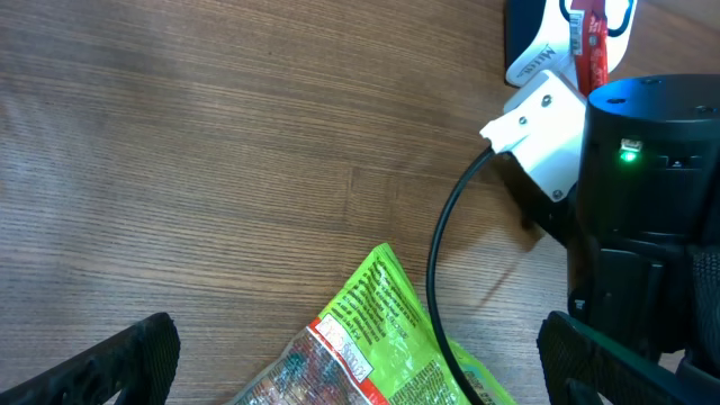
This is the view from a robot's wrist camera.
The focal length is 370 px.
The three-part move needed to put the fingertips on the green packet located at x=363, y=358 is 2 mm to the right, 111 mm down and 88 mm forward.
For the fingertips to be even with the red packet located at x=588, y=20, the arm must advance 252 mm.
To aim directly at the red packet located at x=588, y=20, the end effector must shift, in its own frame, up.
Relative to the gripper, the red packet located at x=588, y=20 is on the right.
